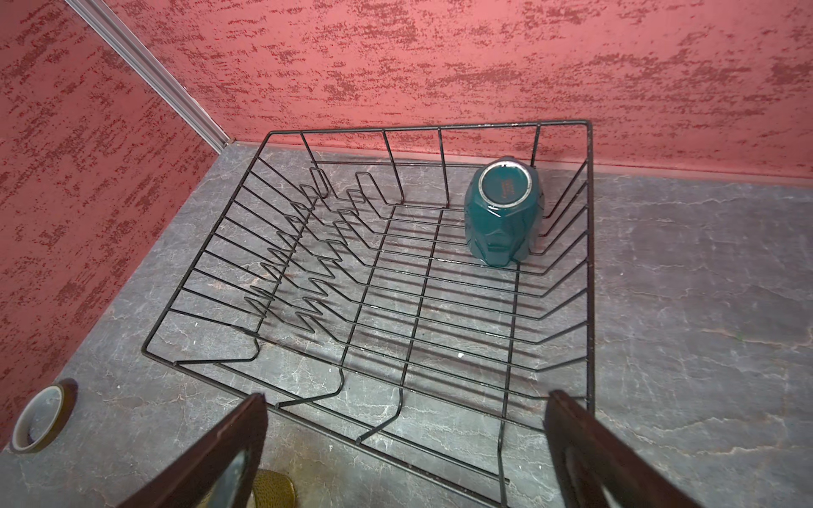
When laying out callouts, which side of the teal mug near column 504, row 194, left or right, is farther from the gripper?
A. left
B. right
B.
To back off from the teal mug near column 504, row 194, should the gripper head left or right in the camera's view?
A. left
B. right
A.
